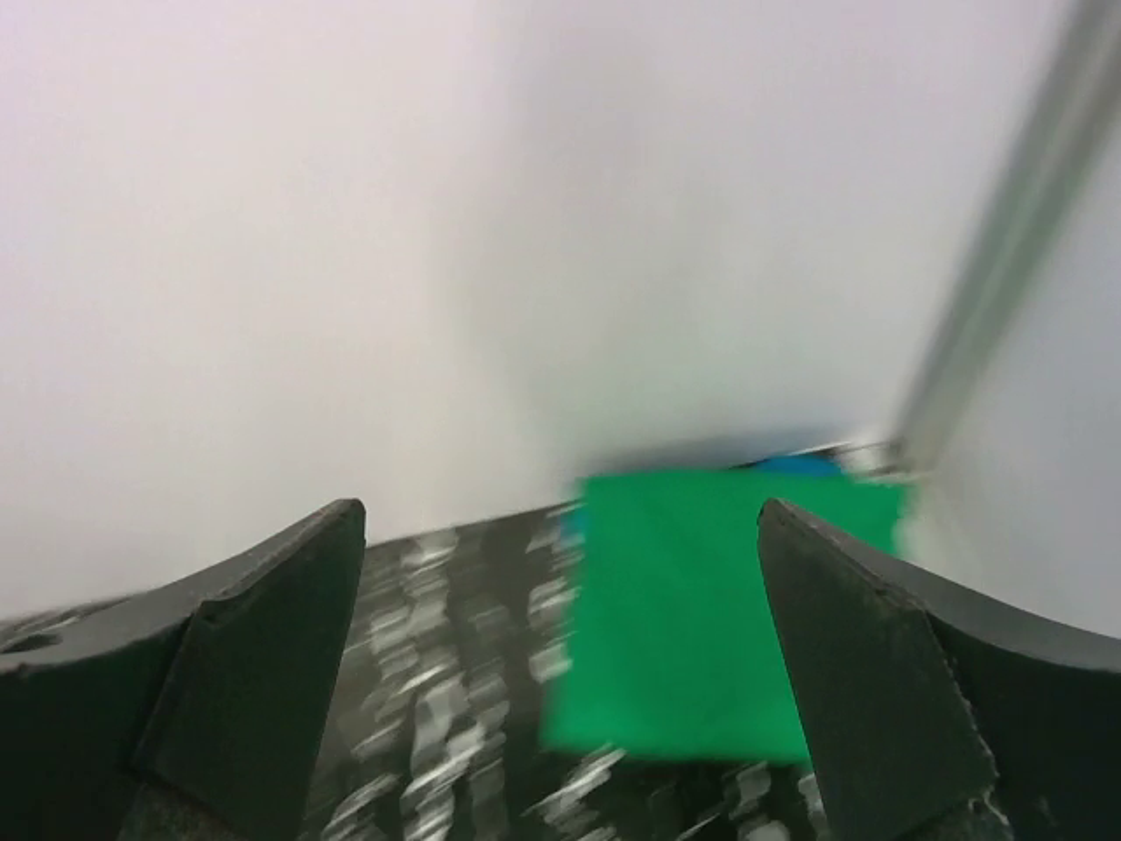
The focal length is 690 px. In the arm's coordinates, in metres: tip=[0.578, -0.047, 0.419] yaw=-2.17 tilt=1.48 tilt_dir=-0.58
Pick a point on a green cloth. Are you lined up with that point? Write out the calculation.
Green cloth: at (675, 675)
Going straight down, the gripper lands at: (660, 786)
Error right in the image ≈ 0.018 m
Error up in the image ≈ 0.056 m
Image right, in the arm's axes = (cos(yaw), sin(yaw)) = (cos(-2.17), sin(-2.17)) = (-0.564, -0.826)
Image up, in the arm's axes = (-sin(yaw), cos(yaw)) = (0.826, -0.564)
Move = error right * image right + error up * image up = 0.018 * (-0.564, -0.826) + 0.056 * (0.826, -0.564) = (0.036, -0.046) m
New position = tip + move = (0.578, -0.047) + (0.036, -0.046) = (0.614, -0.093) m
Length of the move = sqrt(0.036^2 + (-0.046)^2) = 0.058 m
Lined up (within 0.02 m)? 0.058 >= 0.02, so no
